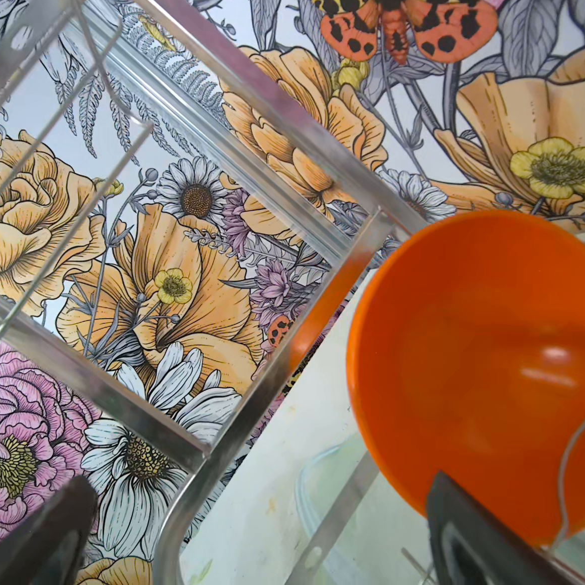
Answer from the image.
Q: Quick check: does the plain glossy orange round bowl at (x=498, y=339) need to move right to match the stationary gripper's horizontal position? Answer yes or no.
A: no
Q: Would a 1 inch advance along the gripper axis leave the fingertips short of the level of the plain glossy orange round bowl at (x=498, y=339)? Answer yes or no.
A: yes
